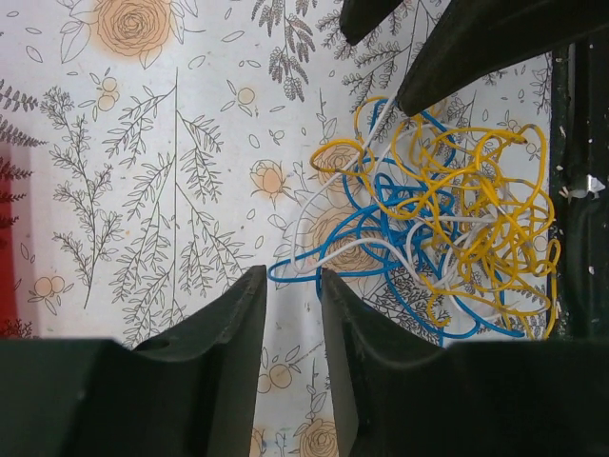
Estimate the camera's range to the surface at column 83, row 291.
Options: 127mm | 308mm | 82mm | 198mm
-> 198mm
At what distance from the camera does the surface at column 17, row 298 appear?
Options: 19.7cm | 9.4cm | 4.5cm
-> 19.7cm
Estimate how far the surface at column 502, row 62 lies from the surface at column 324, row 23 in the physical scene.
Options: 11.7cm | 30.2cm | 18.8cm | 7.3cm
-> 11.7cm
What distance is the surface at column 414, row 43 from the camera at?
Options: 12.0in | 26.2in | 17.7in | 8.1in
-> 8.1in
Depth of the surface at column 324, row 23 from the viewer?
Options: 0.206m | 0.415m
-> 0.206m
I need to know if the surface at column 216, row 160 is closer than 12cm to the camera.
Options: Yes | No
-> No
